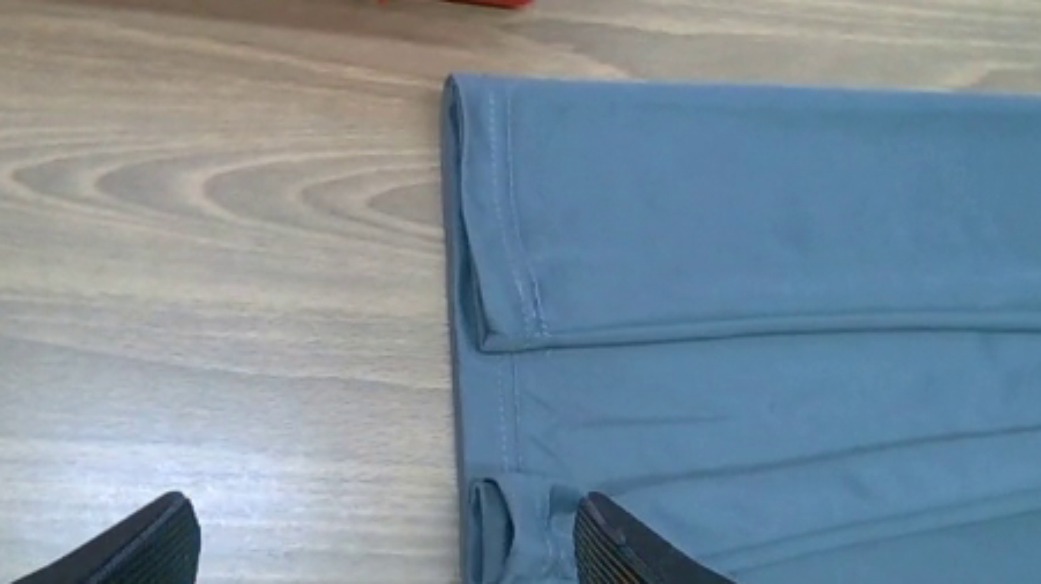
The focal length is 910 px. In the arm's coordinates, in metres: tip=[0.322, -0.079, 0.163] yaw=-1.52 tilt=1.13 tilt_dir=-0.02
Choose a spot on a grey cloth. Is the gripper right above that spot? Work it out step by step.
Grey cloth: at (832, 328)
Going straight down, the gripper lands at: (332, 572)
Error right in the picture ~ 0.180 m
Error up in the picture ~ 0.089 m
Picture right, in the arm's axes = (cos(yaw), sin(yaw)) = (cos(-1.52), sin(-1.52)) = (0.051, -0.999)
Picture up, in the arm's axes = (-sin(yaw), cos(yaw)) = (0.999, 0.051)
Move = error right * picture right + error up * picture up = 0.180 * (0.051, -0.999) + 0.089 * (0.999, 0.051) = (0.098, -0.175) m
Goal = tip + move = (0.322, -0.079) + (0.098, -0.175) = (0.420, -0.254) m
Length of the move = sqrt(0.098**2 + (-0.175)**2) = 0.201 m
Lined up (within 0.02 m)? 0.201 >= 0.02, so no
